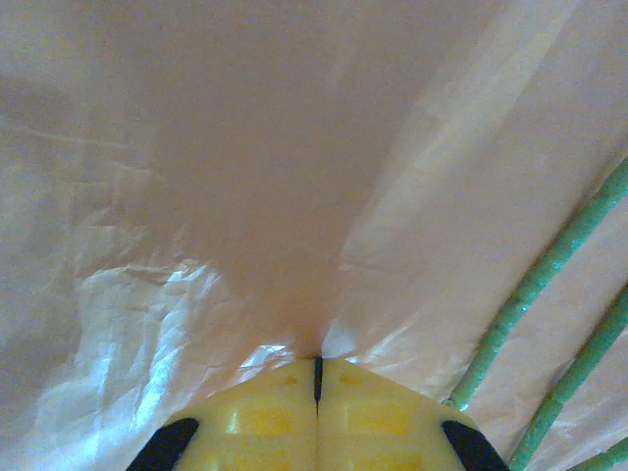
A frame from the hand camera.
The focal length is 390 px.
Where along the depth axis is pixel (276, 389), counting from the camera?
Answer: ~2.9 in
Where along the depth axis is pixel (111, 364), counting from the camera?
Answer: ~3.0 in
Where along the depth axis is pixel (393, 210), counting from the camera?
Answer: ~2.9 in
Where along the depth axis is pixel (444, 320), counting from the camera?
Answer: ~3.8 in
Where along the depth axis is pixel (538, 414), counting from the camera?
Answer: ~5.5 in
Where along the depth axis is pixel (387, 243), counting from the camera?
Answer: ~3.1 in
